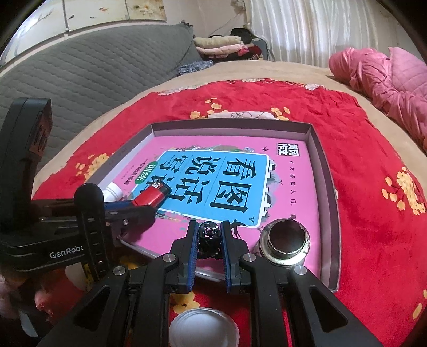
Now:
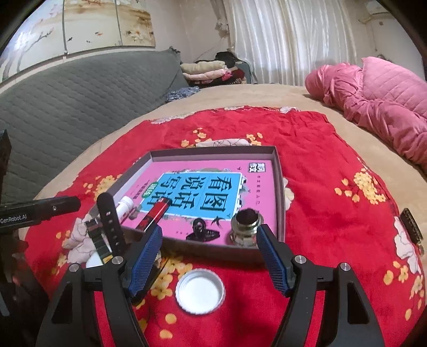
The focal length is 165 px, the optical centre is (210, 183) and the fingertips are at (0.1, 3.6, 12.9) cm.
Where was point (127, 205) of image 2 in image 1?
[113, 194]
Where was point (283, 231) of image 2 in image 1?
[334, 256]
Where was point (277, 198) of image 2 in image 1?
[320, 198]
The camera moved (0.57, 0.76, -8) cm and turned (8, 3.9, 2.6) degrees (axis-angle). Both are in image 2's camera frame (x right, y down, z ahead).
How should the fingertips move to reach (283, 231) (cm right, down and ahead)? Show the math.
Same point in image 1: (334, 256)
Lens distortion: too large to triangulate
Depth by eye ≈ 15.5 cm
Right of the camera ≈ 7.6 cm
Down from the camera ≈ 5.1 cm
From the fingertips = (right, down, depth) - fingertips = (7.6, 5.1, 15.5) - (0.1, 3.6, 12.9) = (7.5, 1.5, 2.6) cm
Would the fingertips close on that exact spot? no
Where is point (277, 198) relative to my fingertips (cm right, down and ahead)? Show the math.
Same point in image 1: (320, 198)
Lens distortion: too large to triangulate
Depth by eye ≈ 22.3 cm
Right of the camera ≈ 9.6 cm
Down from the camera ≈ 2.3 cm
From the fingertips = (right, down, depth) - fingertips = (9.6, 2.3, 22.3) - (0.1, 3.6, 12.9) = (9.5, -1.3, 9.4) cm
Would the fingertips close on that exact spot? no
